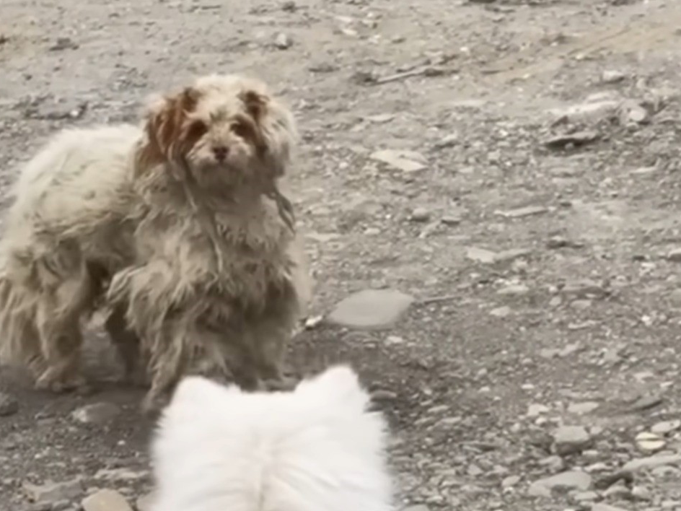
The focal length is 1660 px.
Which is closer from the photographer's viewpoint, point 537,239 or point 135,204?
point 135,204

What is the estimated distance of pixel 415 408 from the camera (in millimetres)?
4666

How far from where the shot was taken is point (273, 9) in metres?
8.36

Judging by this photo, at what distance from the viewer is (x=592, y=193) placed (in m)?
6.00

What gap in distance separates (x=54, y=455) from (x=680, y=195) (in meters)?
2.50

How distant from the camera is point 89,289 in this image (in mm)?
4875

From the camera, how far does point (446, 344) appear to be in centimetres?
500

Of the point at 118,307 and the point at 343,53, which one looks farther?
the point at 343,53

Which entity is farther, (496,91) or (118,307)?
(496,91)

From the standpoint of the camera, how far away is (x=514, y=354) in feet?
16.0

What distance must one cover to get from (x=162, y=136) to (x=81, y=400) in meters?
0.95

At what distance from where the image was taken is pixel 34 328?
193 inches

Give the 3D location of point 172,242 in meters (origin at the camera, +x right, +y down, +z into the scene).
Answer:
(-0.46, -0.04, 4.59)

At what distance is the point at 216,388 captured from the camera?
286 centimetres

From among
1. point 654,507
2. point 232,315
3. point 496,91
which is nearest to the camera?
point 654,507

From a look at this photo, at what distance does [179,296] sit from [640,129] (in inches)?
100

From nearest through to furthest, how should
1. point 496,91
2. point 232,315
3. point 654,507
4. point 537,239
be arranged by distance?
point 654,507 → point 232,315 → point 537,239 → point 496,91

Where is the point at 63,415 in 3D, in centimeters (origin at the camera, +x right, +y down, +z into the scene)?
(-81, 47, 484)

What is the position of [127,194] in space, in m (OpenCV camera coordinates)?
(-0.60, -0.17, 4.69)

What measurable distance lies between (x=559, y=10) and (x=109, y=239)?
12.6 ft

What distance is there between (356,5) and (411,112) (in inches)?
60.3

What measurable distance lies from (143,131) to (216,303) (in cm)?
53

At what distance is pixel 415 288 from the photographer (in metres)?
5.39
